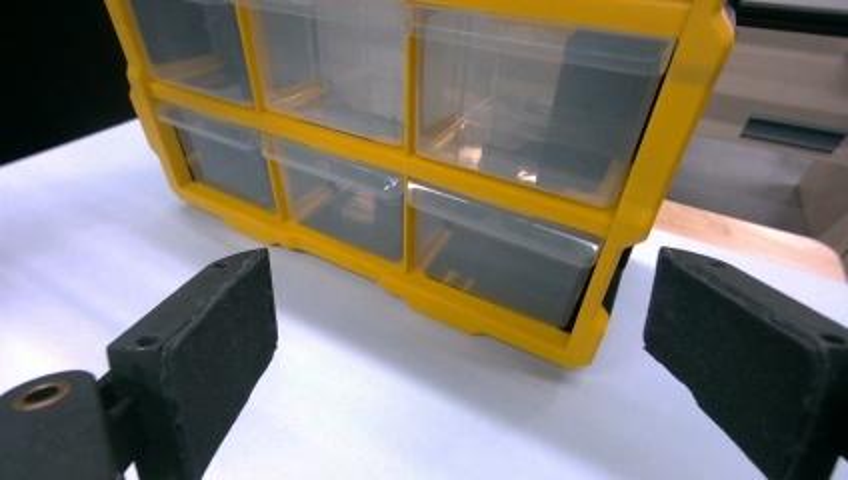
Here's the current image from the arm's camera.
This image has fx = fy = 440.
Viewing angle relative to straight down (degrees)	52
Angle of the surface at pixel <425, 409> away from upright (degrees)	90
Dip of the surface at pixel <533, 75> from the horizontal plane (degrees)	82
